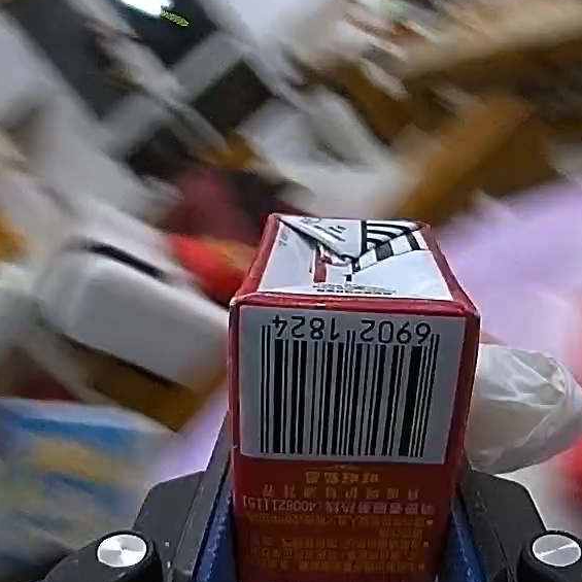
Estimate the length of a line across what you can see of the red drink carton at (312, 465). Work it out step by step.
Physical size ≈ 3.1 cm
Endpoints: (230, 463), (461, 469)
Size in the image = √((461 − 230)² + (469 − 463)²) = 231 px
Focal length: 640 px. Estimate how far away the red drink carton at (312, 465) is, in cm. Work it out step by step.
Depth = focal length × physical size ÷ size in the image = 640 × 3.1 ÷ 231 = 8.6 cm
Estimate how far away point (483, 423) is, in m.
0.117
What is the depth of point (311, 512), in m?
0.084
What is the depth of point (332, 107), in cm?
313.3
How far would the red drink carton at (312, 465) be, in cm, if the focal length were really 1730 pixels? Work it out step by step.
Depth = focal length × physical size ÷ size in the image = 1730 × 3.1 ÷ 231 = 23.2 cm
